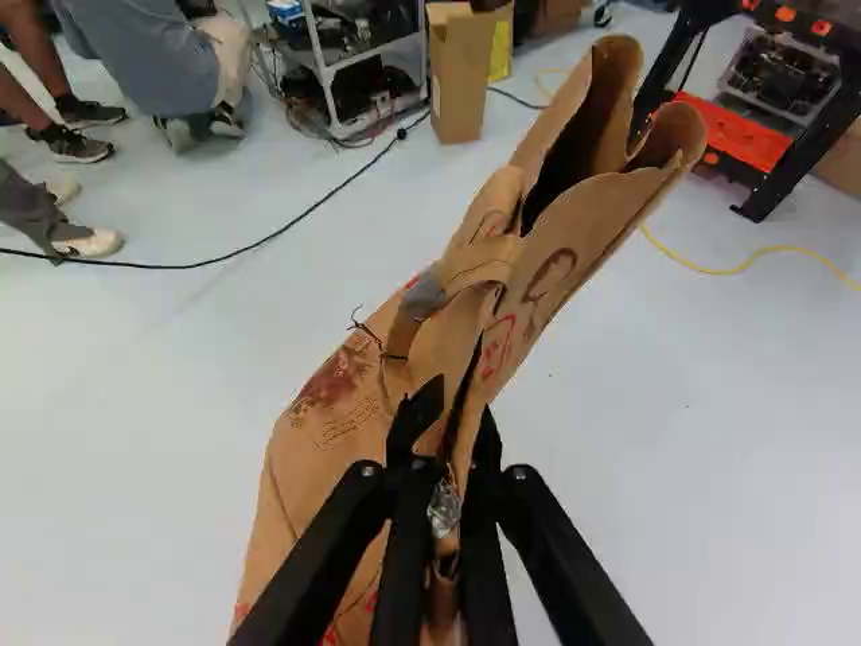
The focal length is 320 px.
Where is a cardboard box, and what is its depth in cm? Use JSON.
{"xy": [462, 34], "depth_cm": 116.5}
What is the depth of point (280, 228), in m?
1.181
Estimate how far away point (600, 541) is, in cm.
71.7
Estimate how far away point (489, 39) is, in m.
1.204
